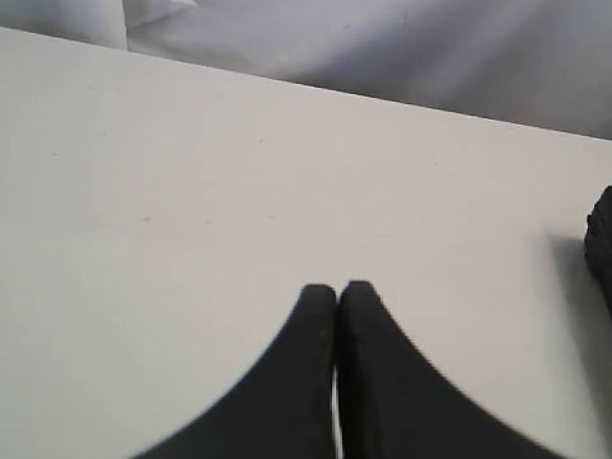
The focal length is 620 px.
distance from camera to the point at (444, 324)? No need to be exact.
0.40 metres, roughly.

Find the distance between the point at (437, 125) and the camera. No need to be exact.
Around 0.64 metres.

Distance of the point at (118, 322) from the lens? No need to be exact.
Roughly 0.37 metres from the viewpoint.

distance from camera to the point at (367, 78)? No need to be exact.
Close to 0.84 metres.

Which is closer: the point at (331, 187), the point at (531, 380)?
The point at (531, 380) is the nearer one.

